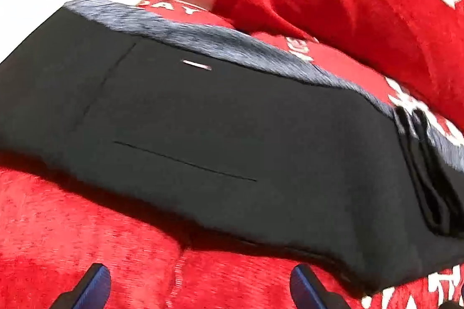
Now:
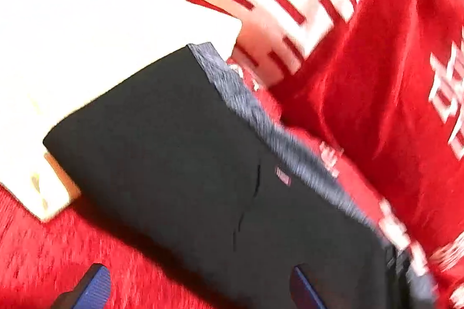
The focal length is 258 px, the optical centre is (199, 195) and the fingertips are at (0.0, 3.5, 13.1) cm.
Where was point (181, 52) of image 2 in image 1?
[58, 12]
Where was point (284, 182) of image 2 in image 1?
[204, 69]
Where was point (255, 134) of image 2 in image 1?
[153, 39]
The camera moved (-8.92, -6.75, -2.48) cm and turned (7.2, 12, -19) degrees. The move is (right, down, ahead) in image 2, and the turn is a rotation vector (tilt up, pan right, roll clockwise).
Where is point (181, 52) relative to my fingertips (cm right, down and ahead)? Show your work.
Match in image 1: (58, 12)
Lens distortion: too large to triangulate
Depth ≈ 18.7 cm
Right of the camera ≈ -1.5 cm
Down from the camera ≈ -11.7 cm
From the fingertips = (right, down, depth) − fingertips = (-1.5, -11.7, 18.7) − (0.0, 3.5, 13.1) = (-1.5, -15.2, 5.6) cm
Would closing now pinch that exact spot? no
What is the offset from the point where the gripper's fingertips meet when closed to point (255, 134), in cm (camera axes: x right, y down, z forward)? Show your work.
Match in image 1: (153, 39)
Lens distortion: large, but it mostly cancels out here
Corrected for the turn = (153, 39) rotated by (-7.2, -12, 19) degrees = (149, 60)
Disparity in x = 149 − 255 = -106 px
Pixels from centre = 149 − 199 = -50 px
Depth = (focal length × move right − pixels from centre × move ahead) ÷ disparity = (258 × (-8.92) − (-50) × (-2.48)) ÷ (-106) = (-2301.36 − 124) ÷ (-106) = -2425.36 ÷ (-106) = 22.9 cm
Right of the camera ≈ 5.1 cm
Down from the camera ≈ -5.6 cm
From the fingertips = (right, down, depth) − fingertips = (5.1, -5.6, 22.9) − (0.0, 3.5, 13.1) = (5.1, -9.1, 9.8) cm
Would closing now pinch that exact spot? no
